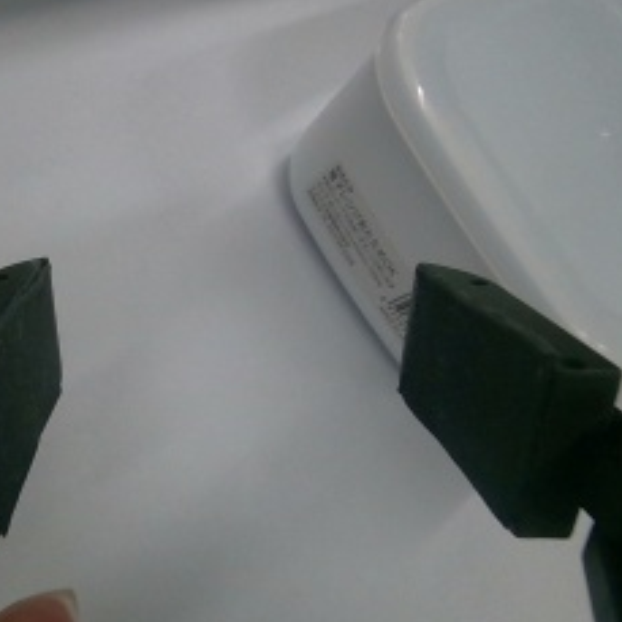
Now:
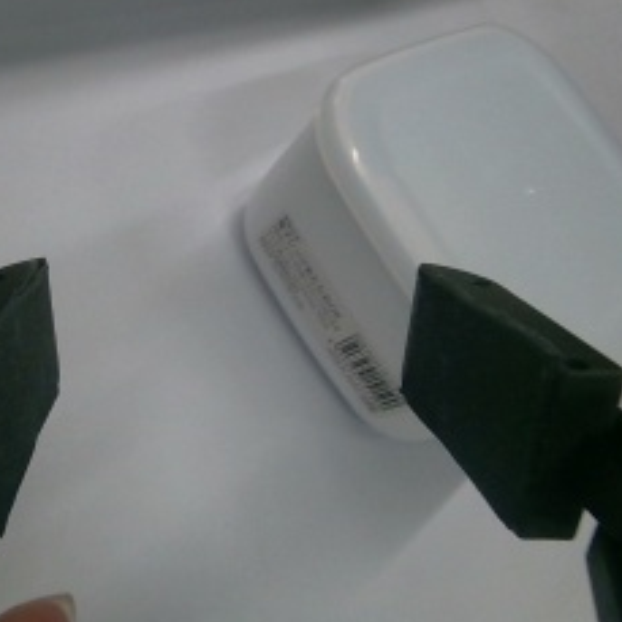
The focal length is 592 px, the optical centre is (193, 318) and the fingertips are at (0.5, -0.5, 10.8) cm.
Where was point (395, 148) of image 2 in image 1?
[462, 84]
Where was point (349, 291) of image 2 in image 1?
[406, 245]
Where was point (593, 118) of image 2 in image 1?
out of view
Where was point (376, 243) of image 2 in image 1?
[441, 190]
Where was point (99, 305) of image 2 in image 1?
[122, 272]
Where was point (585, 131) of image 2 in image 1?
out of view
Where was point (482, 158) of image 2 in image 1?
[555, 96]
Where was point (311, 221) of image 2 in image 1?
[366, 169]
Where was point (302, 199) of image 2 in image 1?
[357, 145]
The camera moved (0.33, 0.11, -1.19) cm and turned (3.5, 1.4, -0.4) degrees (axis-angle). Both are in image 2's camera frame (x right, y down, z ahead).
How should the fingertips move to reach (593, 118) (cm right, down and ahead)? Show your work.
Match in image 1: out of view, so can't triangulate
Depth ≈ 21.0 cm
Right of the camera ≈ 14.4 cm
Down from the camera ≈ -7.2 cm
Offset = (right, down, depth) − fingertips = (14.4, -7.2, 21.0) − (0.5, -0.5, 10.8) = (13.9, -6.7, 10.2) cm
Would the fingertips close on that exact spot? no
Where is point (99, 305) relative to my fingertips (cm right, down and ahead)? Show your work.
Match in image 1: (122, 272)
Lens distortion: small
Corrected for the turn = (122, 272) rotated by (-3.5, -1.4, 0.4) degrees = (108, 308)
Parallax in x = 108 − 99 = 9 px, too small to triangulate
Depth ≈ 17.9 cm
Right of the camera = (x − centre x) × depth / focal length = (99 − 193) × 17.9 / 592 = -2.8 cm
Down from the camera = (y − centre y) × depth / focal length = (305 − 318) × 17.9 / 592 = -0.4 cm
Offset = (right, down, depth) − fingertips = (-2.8, -0.4, 17.9) − (0.5, -0.5, 10.8) = (-3.3, 0.1, 7.1) cm
Would the fingertips close on that exact spot? no
